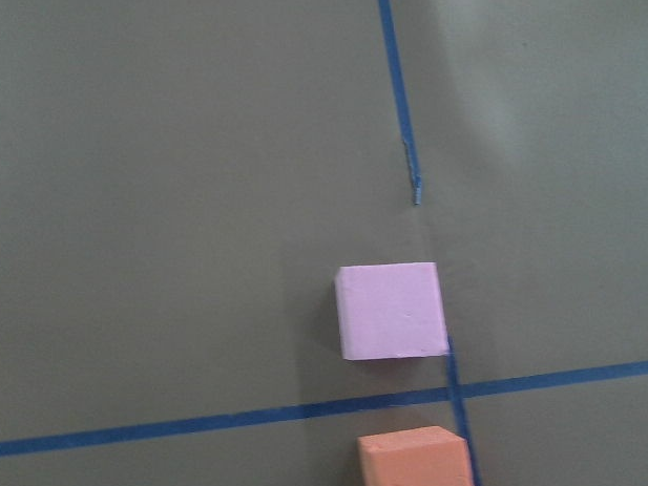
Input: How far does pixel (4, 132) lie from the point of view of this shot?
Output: 39.0 centimeters
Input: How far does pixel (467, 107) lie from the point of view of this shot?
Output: 41.9 centimeters
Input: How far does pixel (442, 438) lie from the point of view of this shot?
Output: 31.8 centimeters
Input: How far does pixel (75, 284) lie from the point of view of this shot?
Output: 36.7 centimeters
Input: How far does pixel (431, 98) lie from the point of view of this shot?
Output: 41.9 centimeters
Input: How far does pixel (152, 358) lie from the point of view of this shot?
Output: 35.9 centimeters
